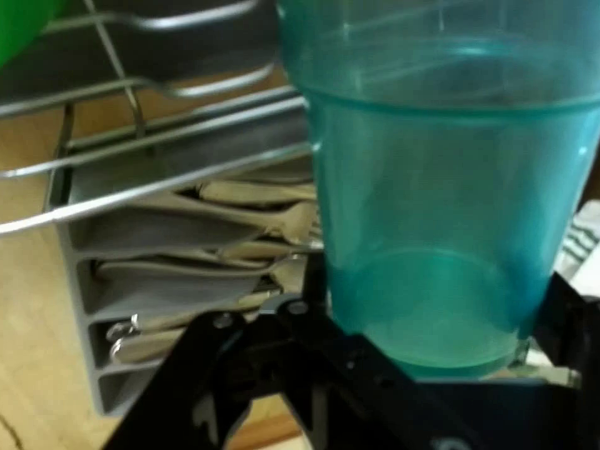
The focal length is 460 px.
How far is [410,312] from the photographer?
0.127m

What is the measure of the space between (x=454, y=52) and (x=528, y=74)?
15 mm

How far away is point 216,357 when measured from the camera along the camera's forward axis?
3.99 inches

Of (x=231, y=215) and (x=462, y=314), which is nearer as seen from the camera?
(x=462, y=314)

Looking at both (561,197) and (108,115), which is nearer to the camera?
(561,197)

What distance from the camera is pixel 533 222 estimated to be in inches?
4.33

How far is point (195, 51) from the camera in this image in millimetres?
247

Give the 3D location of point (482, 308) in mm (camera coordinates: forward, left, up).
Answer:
(124, -51, -23)

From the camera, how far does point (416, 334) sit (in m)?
0.130

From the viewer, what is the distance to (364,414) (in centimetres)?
8.0

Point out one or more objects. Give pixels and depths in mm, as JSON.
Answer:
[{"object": "teal cup", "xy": [452, 188], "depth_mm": 105}]

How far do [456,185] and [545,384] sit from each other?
0.047m

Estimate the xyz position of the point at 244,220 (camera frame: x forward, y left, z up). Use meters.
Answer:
(0.326, 0.038, 0.003)

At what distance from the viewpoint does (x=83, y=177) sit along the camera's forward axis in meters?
0.210

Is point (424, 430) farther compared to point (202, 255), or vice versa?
point (202, 255)

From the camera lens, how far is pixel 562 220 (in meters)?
0.113

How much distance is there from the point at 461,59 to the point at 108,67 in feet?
0.683

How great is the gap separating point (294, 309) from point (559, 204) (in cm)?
7.2
